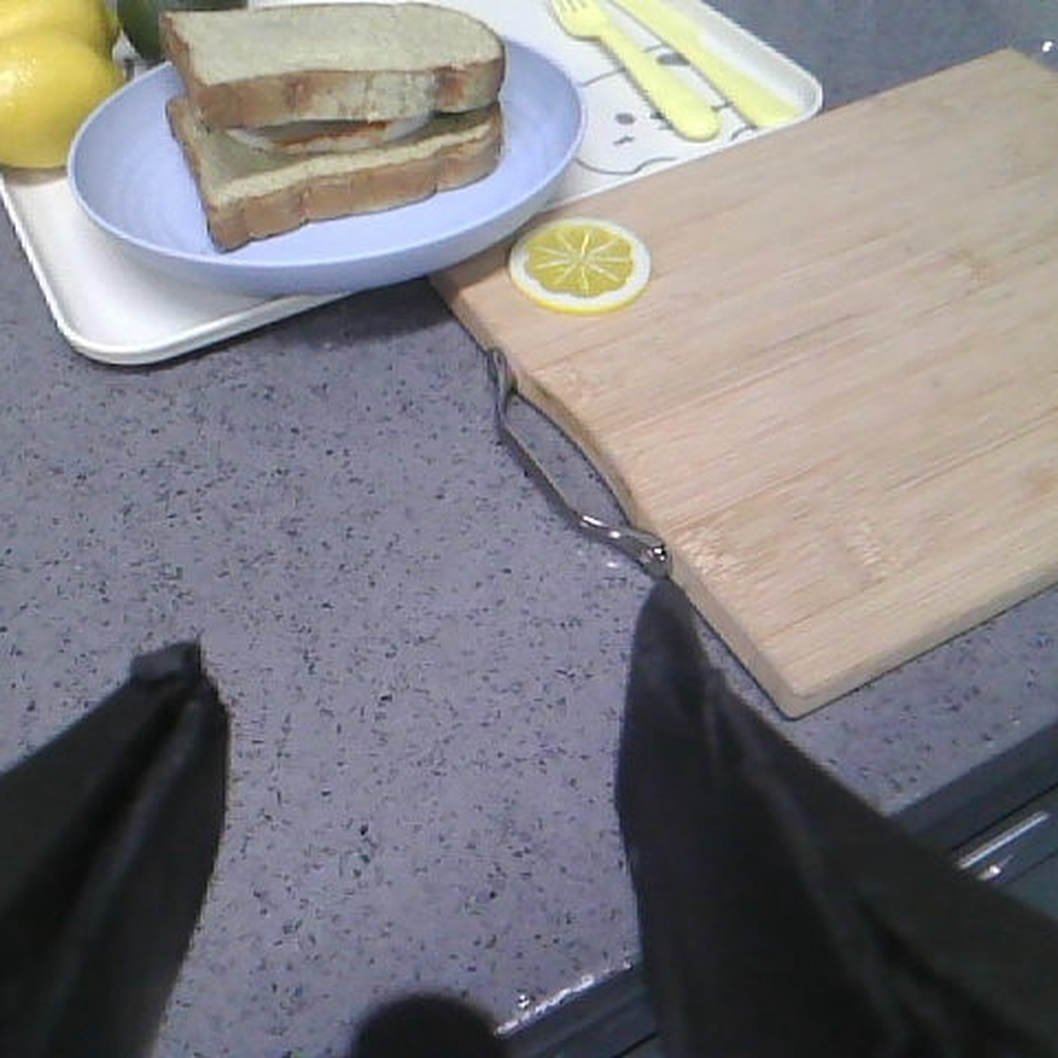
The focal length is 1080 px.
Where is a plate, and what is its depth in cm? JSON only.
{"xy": [128, 177], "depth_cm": 49.4}
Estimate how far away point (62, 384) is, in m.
0.429
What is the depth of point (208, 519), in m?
0.382
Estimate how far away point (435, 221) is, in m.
0.461
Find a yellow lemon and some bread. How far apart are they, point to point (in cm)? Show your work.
Yellow lemon: pixel (27, 89), depth ≈ 48.3 cm
Bread: pixel (256, 67), depth ≈ 43.2 cm
Gap in the image plane ≈ 11.0 cm
Depth gap = 48.3 − 43.2 = 5.1 cm
Total distance = √(gap in the image plane² + depth gap²) = √(11.0² + 5.1²) = 12.1 cm
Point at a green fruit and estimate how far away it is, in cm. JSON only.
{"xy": [139, 34], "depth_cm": 54.8}
